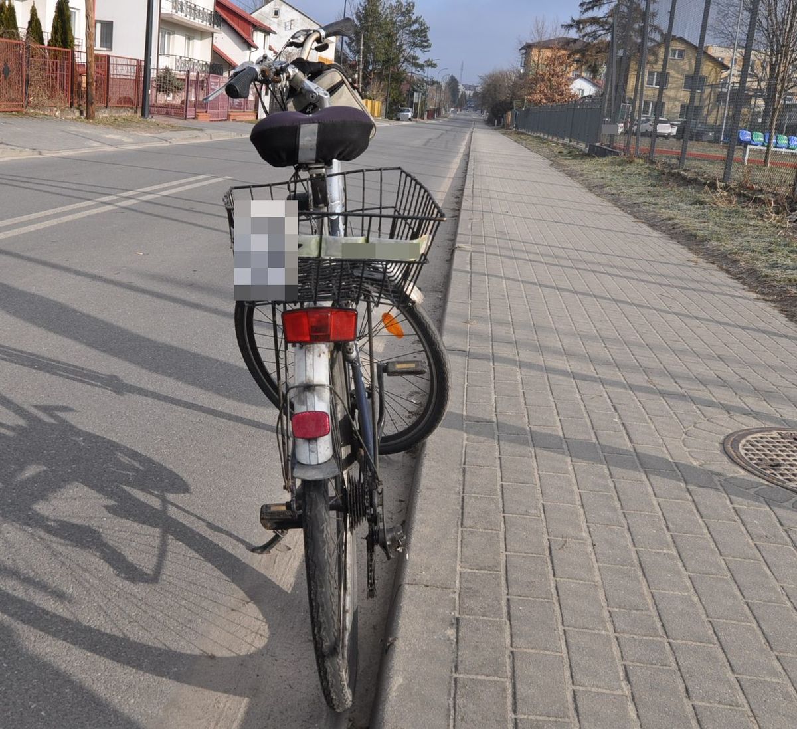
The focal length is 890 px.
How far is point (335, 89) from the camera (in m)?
3.086
